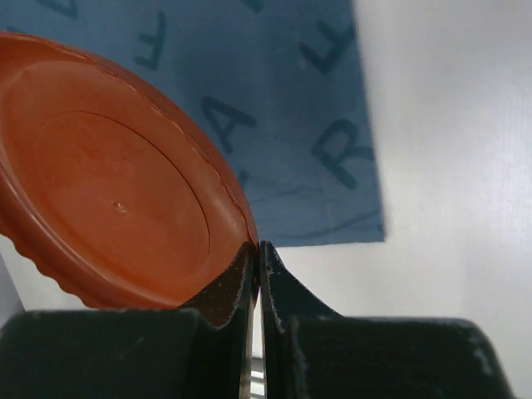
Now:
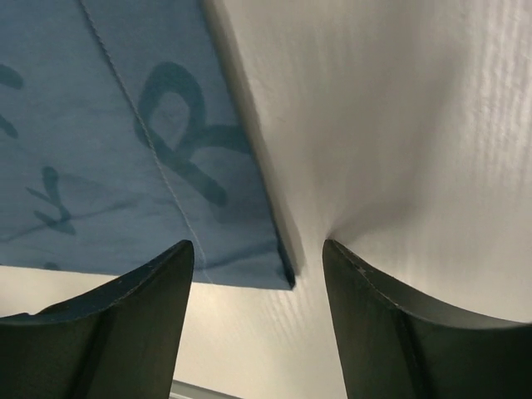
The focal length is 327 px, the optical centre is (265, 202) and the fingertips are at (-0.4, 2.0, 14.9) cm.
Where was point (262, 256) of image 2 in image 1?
[371, 218]
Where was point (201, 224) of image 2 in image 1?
[335, 202]
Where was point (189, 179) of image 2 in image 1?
[336, 175]
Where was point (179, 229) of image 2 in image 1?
[319, 207]
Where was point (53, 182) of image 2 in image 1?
[244, 179]
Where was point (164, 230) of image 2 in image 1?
[308, 208]
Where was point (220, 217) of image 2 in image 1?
[350, 196]
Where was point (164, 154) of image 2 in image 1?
[326, 161]
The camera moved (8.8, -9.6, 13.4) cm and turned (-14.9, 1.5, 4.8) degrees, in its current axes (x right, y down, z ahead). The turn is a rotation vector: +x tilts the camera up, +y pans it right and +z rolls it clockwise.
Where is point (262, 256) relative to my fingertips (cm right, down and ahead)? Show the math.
Match in image 1: (371, 218)
Lens distortion: small
Without the rotation = (371, 218) rotated by (14.9, -1.5, -4.8) degrees = (361, 123)
Disparity in y = 123 - 256 = -133 px
Pixels from centre = 123 - 202 = -79 px
Depth = (focal length * move down - pixels from centre * move ahead) / disparity = (327 * (-9.6) - (-79) * 13.4) / (-133) = (-3139.2 - (-1058.6)) / (-133) = -2080.6 / (-133) = 15.6 cm
Right of the camera = (x - centre x) * depth / focal length = (262 - 265) * 15.6 / 327 = -0.1 cm
Down from the camera = (y - centre y) * depth / focal length = (256 - 202) * 15.6 / 327 = 2.6 cm
From the fingertips = (right, down, depth) - fingertips = (-0.1, 2.6, 15.6) - (-0.4, 2.0, 14.9) = (0.3, 0.6, 0.7) cm
Is that point where the fingertips would close? yes
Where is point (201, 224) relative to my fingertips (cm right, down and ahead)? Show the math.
Match in image 1: (335, 202)
Lens distortion: small
Without the rotation = (335, 202) rotated by (14.9, -1.5, -4.8) degrees = (325, 110)
Disparity in x = 325 - 201 = 124 px
Pixels from centre = 325 - 265 = 60 px
Depth = (focal length * move right - pixels from centre * move ahead) / disparity = (327 * 8.8 - 60 * 13.4) / 124 = (2877.6 - 804) / 124 = 2073.6 / 124 = 16.7 cm
Right of the camera = (x - centre x) * depth / focal length = (201 - 265) * 16.7 / 327 = -3.3 cm
Down from the camera = (y - centre y) * depth / focal length = (224 - 202) * 16.7 / 327 = 1.1 cm
From the fingertips = (right, down, depth) - fingertips = (-3.3, 1.1, 16.7) - (-0.4, 2.0, 14.9) = (-2.9, -0.9, 1.8) cm
Is that point where the fingertips would close? no
